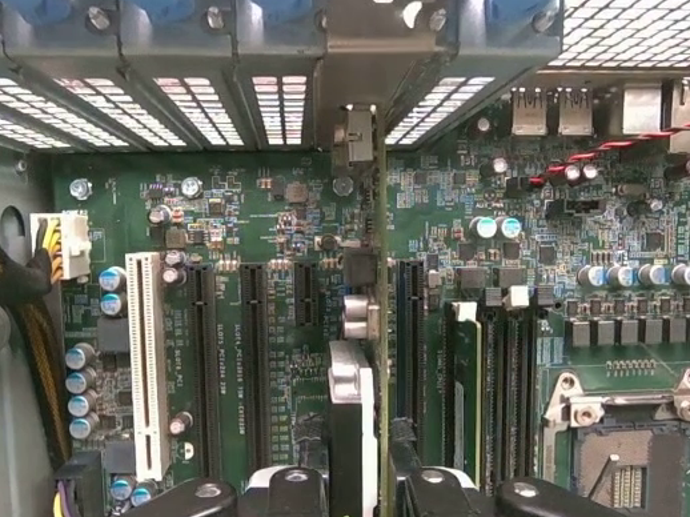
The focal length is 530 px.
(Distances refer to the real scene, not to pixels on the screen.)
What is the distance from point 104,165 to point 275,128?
3.16 inches

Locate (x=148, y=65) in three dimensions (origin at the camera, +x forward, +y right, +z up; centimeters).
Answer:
(10.1, -3.8, 3.7)

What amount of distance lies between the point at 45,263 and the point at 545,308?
175 mm

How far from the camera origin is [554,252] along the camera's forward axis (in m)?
0.22

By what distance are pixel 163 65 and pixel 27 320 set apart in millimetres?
122

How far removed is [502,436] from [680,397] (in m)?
0.08

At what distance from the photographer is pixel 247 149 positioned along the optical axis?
19.9 centimetres

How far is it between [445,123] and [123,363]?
150mm

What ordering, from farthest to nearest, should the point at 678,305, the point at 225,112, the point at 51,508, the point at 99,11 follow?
the point at 678,305
the point at 51,508
the point at 225,112
the point at 99,11

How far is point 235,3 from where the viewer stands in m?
0.10

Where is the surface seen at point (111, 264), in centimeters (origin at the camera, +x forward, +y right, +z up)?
(20.0, -9.1, -0.2)

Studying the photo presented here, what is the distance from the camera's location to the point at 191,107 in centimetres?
13.3

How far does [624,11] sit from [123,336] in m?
0.19

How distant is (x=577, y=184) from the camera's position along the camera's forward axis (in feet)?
0.69

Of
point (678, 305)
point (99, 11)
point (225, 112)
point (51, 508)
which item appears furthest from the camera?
point (678, 305)

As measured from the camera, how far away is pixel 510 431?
21.5cm

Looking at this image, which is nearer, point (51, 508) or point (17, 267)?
point (17, 267)

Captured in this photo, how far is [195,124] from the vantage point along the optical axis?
0.511 feet

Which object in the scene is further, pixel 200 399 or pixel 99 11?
pixel 200 399

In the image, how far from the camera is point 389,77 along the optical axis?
0.11 m

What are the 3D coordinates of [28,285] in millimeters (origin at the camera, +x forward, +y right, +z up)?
(145, -90, -8)

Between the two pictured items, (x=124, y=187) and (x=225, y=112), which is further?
(x=124, y=187)

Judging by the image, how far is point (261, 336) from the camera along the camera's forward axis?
20.7 centimetres
